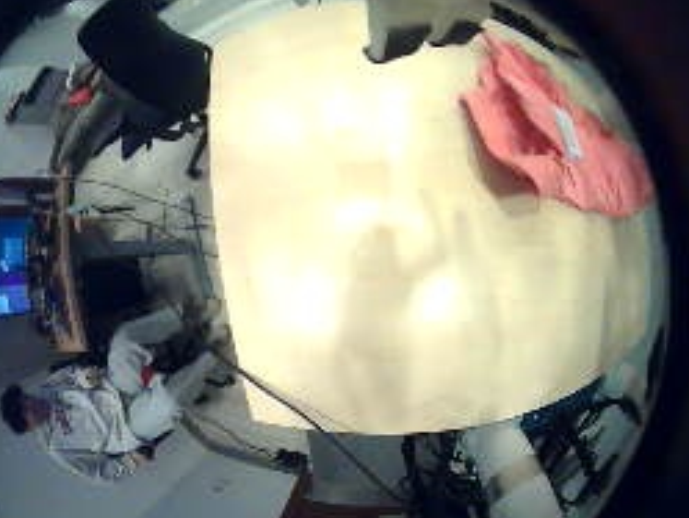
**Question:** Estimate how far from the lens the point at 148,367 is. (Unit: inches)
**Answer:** Depth: 23.1 in.

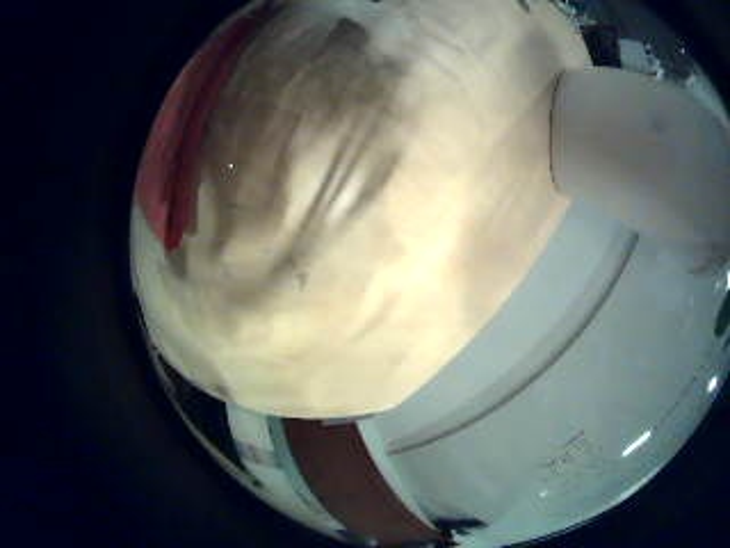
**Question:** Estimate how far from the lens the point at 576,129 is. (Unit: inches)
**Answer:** Depth: 4.0 in.

